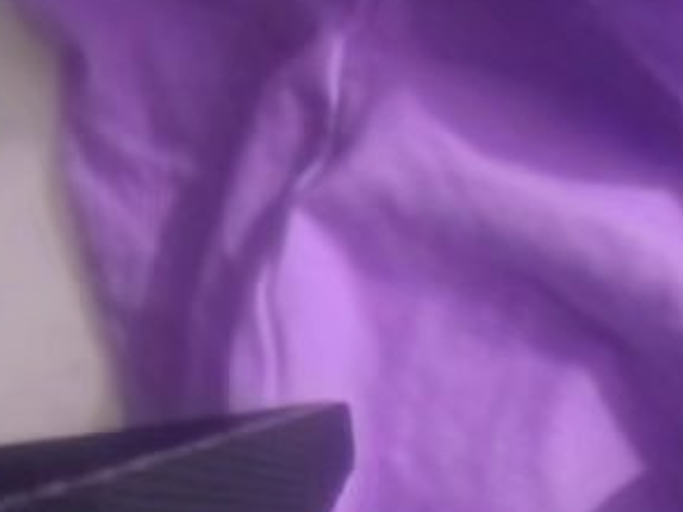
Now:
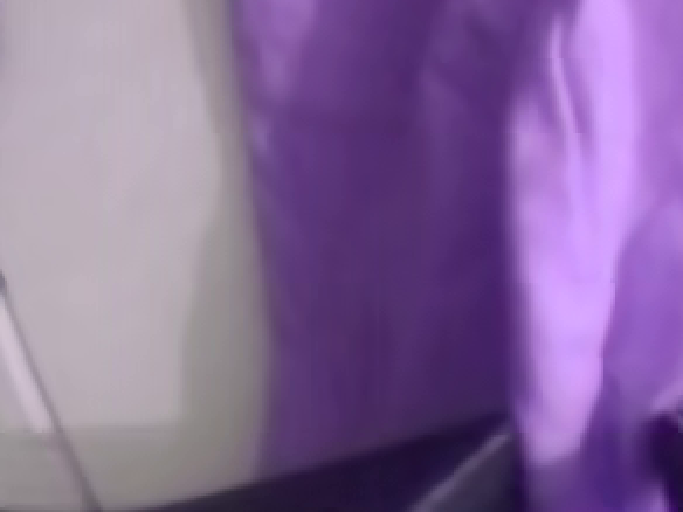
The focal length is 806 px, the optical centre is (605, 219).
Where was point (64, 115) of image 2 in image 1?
out of view
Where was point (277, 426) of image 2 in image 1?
out of view
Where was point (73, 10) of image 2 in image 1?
out of view
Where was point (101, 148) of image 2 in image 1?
out of view
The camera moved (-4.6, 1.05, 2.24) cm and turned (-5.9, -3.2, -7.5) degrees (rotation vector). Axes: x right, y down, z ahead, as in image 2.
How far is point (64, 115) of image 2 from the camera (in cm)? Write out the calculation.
In image 1: out of view, so can't triangulate
Depth by eye ≈ 19.1 cm
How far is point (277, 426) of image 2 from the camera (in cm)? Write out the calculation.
In image 1: out of view, so can't triangulate
Depth by eye ≈ 17.1 cm
